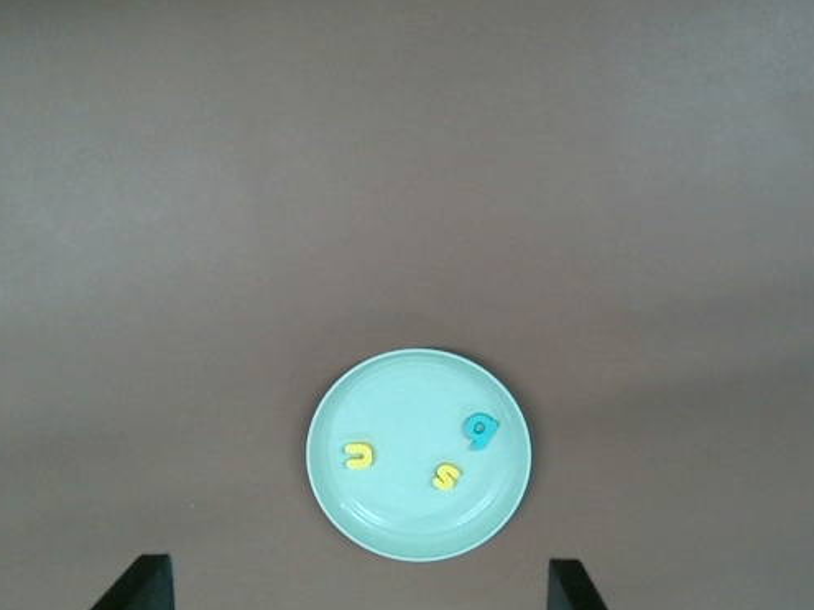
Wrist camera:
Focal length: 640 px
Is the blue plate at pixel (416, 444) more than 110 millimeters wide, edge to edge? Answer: Yes.
